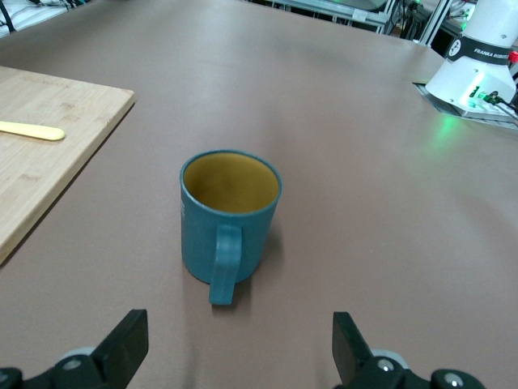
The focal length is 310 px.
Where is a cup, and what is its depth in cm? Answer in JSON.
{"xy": [231, 188], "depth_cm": 28.4}
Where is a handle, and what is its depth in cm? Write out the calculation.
Location: (229, 239)
Endpoints: (214, 264), (239, 267)
Size in the image = √((239 − 214)² + (267 − 264)²) = 25 px
Real size ≈ 1.7 cm
Depth = focal length × real size / size in the image = 310 × 1.7 / 25 = 21.1 cm
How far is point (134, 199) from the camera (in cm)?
33.8
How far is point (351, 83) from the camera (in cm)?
75.7
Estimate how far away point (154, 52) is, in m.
0.67
